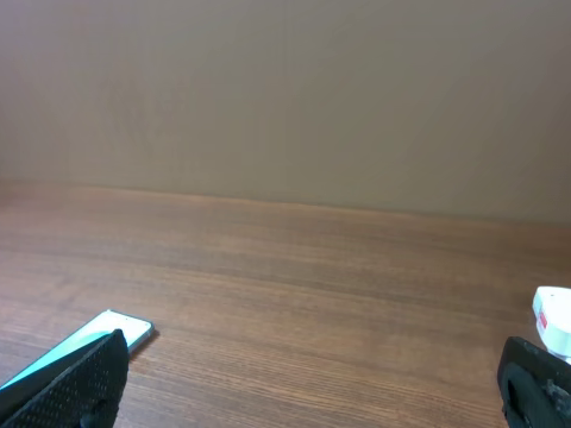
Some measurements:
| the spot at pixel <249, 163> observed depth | 66.5 centimeters |
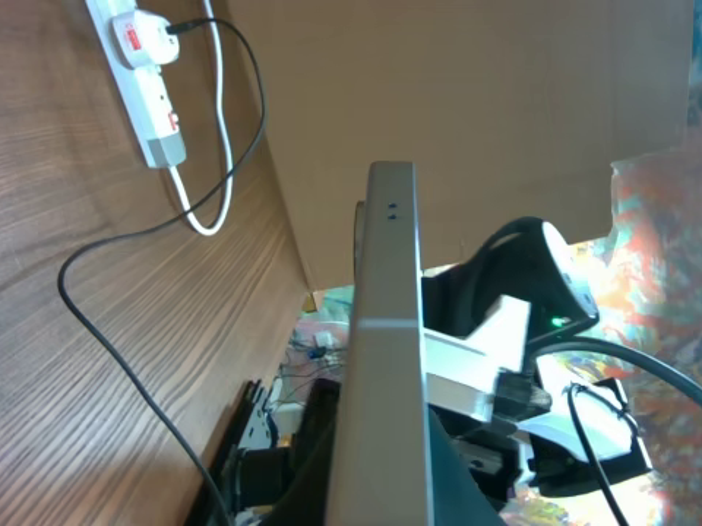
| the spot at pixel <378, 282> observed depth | 9.1 centimeters |
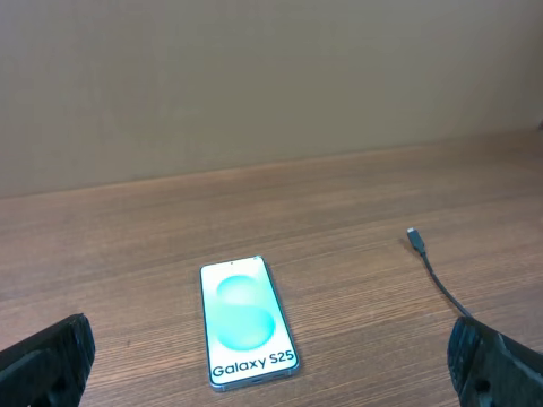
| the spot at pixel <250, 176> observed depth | 60.0 centimeters |
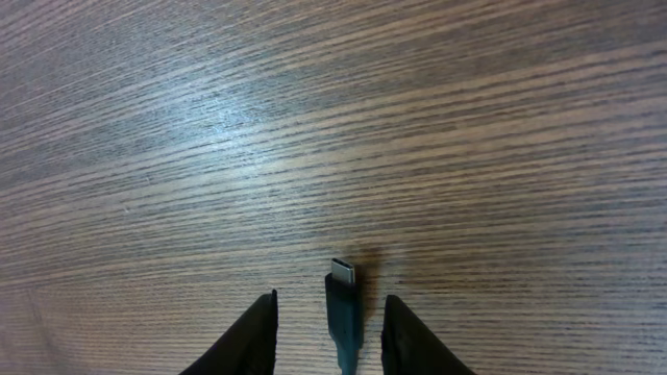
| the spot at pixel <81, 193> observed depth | 14.6 centimeters |
